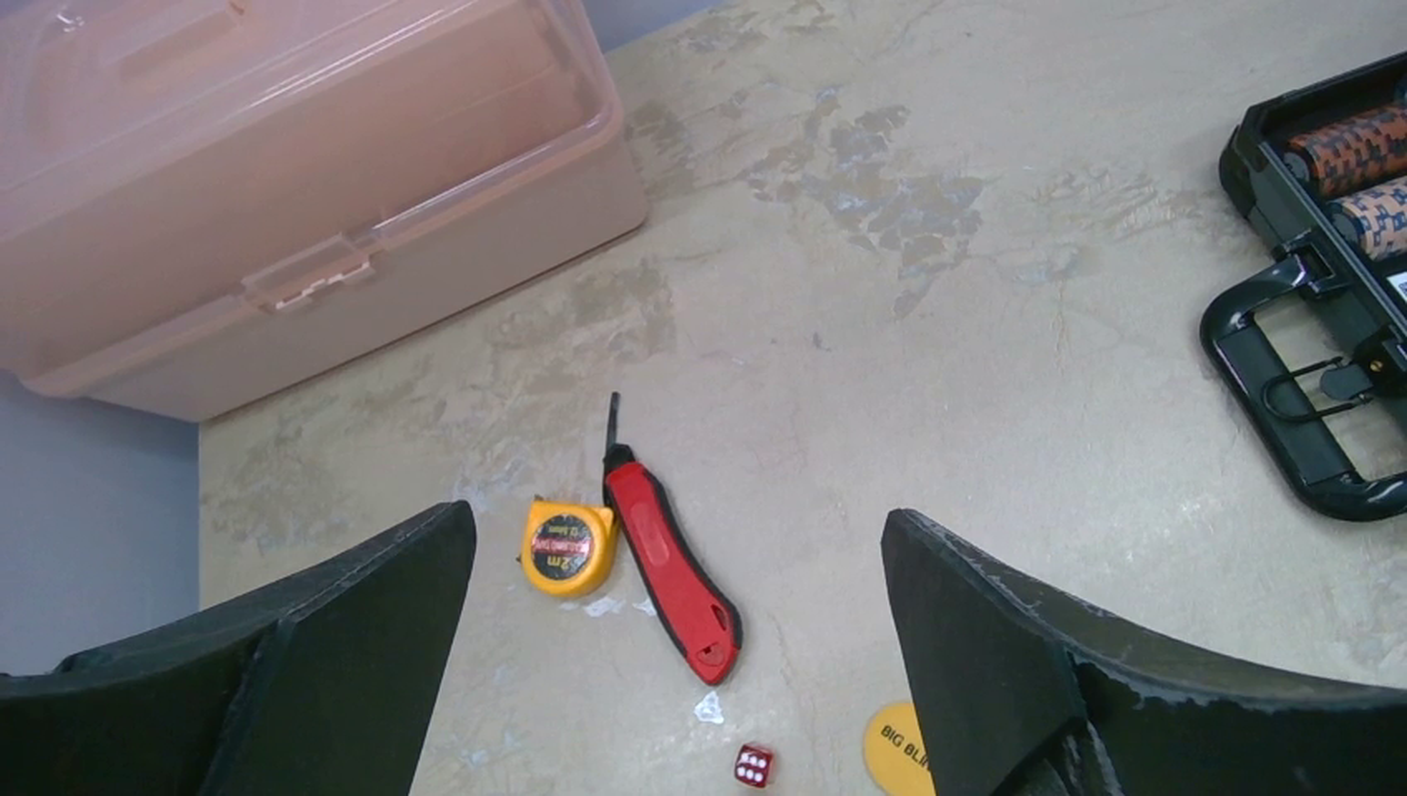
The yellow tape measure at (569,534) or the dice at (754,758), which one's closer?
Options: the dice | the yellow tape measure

the dice

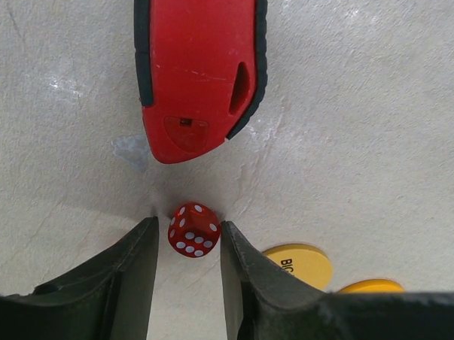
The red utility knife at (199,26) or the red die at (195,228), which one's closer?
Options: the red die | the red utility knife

the red utility knife

